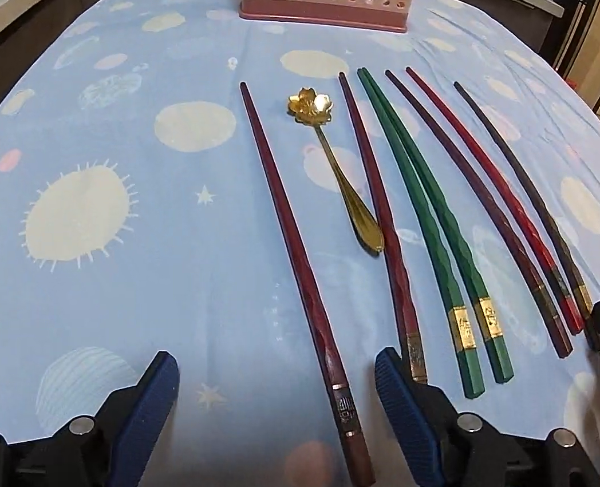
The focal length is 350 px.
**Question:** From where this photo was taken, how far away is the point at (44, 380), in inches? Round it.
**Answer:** Approx. 4 in.

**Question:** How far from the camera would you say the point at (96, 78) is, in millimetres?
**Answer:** Approx. 225 mm.

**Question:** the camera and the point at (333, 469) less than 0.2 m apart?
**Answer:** Yes.

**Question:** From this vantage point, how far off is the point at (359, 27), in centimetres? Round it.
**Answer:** Approx. 32 cm.

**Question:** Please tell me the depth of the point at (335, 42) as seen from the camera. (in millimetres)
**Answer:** Approx. 286 mm.

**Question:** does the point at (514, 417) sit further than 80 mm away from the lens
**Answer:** Yes.

